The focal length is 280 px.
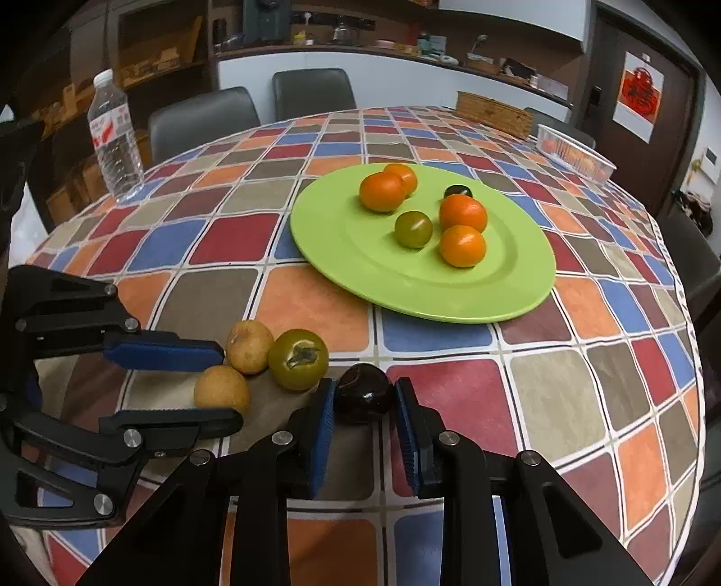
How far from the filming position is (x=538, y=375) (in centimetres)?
14.1

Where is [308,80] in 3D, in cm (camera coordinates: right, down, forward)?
(-22.8, -92.8, 81.9)

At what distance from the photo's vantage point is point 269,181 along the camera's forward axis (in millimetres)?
279

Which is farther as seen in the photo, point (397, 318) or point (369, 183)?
point (369, 183)

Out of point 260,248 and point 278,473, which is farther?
point 260,248

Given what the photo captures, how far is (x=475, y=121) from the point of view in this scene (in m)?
0.696

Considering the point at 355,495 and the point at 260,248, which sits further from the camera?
the point at 260,248

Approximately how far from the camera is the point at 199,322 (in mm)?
152

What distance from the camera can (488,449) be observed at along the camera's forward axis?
0.114 meters

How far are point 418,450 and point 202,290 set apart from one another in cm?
16.9

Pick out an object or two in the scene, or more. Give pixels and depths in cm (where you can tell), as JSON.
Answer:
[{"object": "green plate", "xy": [361, 262], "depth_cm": 17.3}, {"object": "wicker box", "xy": [494, 120], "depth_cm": 65.2}, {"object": "water bottle", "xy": [115, 140]}, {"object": "white basket", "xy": [575, 153], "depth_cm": 47.2}, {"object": "green tomato", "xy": [298, 359], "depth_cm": 11.7}, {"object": "dark plum", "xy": [364, 393], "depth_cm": 11.0}]

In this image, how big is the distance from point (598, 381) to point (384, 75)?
1605 mm

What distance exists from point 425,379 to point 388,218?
0.142 m

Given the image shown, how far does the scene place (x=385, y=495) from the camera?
0.100m

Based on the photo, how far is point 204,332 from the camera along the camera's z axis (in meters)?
0.148

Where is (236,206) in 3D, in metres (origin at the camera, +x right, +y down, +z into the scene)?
(-0.128, -0.103, 0.242)

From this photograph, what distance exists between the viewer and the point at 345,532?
0.089m

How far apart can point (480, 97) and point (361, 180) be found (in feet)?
2.506
